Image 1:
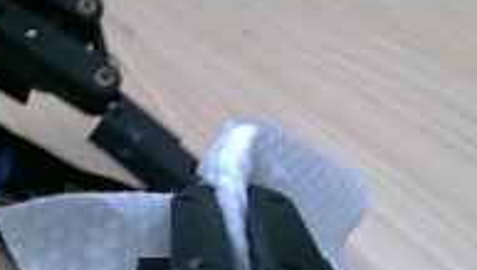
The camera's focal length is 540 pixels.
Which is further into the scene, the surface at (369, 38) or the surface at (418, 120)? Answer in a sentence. The surface at (369, 38) is more distant.
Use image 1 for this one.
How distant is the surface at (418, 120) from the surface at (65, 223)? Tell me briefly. Looks like 0.215 meters.
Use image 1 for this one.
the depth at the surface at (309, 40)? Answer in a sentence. I'd estimate 0.342 meters.
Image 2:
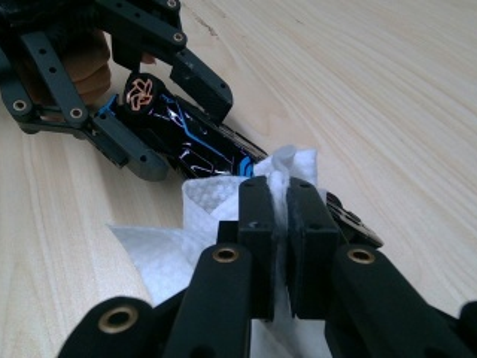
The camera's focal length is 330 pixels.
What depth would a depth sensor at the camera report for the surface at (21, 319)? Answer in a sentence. It's roughly 0.159 meters from the lens.
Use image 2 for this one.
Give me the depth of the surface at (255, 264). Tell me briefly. Looks like 0.074 meters.
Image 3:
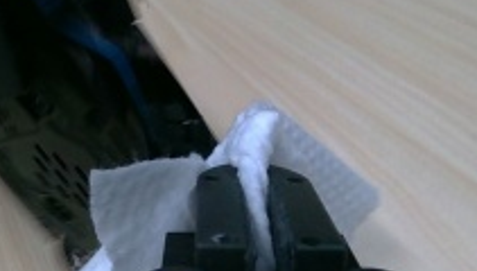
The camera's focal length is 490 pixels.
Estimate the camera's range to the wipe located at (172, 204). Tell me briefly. Roughly 0.098 meters.
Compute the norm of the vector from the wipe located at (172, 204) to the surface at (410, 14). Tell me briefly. Roughly 0.208 meters.
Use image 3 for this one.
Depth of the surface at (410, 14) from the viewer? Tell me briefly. 0.263 meters from the camera.
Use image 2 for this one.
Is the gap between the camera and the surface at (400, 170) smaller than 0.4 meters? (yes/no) yes
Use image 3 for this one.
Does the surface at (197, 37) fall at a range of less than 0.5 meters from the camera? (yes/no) yes
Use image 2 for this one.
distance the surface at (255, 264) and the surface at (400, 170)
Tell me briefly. About 0.156 meters.
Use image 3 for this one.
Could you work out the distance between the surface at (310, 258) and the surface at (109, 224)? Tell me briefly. 0.043 meters
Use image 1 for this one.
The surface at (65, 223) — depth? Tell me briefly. 0.105 meters.
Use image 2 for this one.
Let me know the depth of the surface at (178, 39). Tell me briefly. Depth: 0.175 meters.
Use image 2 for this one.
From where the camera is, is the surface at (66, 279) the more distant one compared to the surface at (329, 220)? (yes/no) yes
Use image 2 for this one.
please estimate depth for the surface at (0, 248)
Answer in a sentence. The camera is 0.185 meters from the surface at (0, 248).
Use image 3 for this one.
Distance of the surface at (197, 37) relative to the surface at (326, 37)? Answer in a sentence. My estimate is 0.068 meters.
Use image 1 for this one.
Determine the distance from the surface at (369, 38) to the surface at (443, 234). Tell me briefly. Somewhere around 0.150 meters.
